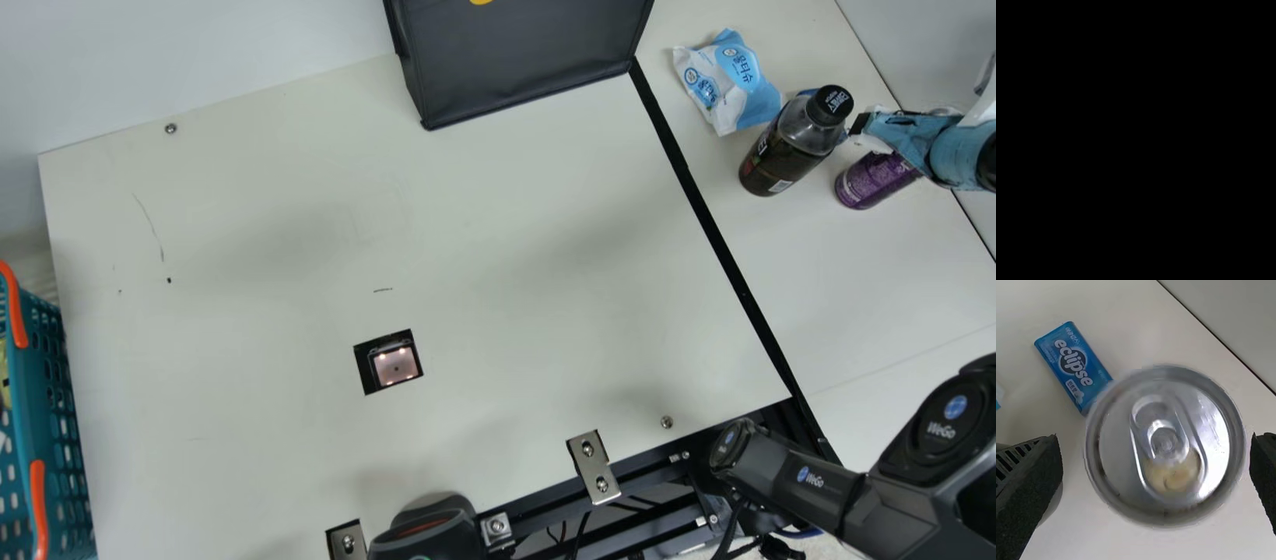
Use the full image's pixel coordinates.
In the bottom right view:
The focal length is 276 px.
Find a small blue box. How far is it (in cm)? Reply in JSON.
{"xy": [1074, 365], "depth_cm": 23.4}
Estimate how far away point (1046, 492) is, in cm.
10.1
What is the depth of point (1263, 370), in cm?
26.0
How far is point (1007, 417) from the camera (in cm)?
24.3
